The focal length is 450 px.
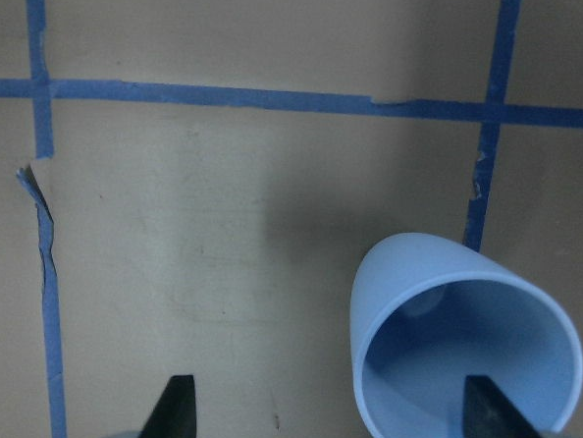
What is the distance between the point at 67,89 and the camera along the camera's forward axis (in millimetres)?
241

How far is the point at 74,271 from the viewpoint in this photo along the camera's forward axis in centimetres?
26.4

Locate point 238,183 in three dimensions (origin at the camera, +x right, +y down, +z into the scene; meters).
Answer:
(-0.029, -0.020, 0.249)

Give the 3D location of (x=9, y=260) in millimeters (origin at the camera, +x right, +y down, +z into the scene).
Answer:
(-164, 24, 264)

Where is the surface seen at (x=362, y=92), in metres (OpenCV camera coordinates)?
(0.037, -0.066, 0.237)

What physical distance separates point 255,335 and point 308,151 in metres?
0.11

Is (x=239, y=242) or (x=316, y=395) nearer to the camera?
(x=239, y=242)

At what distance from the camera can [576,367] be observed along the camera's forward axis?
18.0 centimetres

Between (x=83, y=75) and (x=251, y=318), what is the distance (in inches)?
6.38

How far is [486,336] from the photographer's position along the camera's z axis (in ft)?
0.73

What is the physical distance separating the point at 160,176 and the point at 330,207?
0.312ft

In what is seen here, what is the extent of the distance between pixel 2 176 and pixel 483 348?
0.27m

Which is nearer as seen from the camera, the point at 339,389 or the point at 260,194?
the point at 260,194

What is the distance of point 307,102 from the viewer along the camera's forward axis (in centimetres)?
23.8

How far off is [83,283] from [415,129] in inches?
8.16

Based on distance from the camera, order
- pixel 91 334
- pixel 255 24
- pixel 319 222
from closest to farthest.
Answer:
pixel 255 24, pixel 319 222, pixel 91 334

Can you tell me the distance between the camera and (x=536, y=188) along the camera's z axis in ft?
0.80

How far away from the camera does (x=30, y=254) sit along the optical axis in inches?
10.35

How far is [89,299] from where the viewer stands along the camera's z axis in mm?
268

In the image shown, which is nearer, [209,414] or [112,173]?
[112,173]

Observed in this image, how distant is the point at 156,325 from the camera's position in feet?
0.89

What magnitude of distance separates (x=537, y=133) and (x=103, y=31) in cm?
23.2

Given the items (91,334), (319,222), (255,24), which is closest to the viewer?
(255,24)
